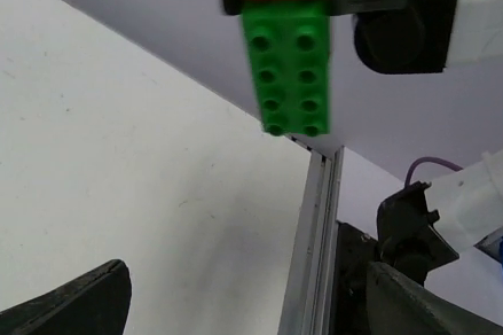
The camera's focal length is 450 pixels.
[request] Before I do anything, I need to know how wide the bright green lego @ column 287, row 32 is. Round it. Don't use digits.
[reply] one inch
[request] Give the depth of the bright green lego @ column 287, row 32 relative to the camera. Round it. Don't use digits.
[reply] six inches
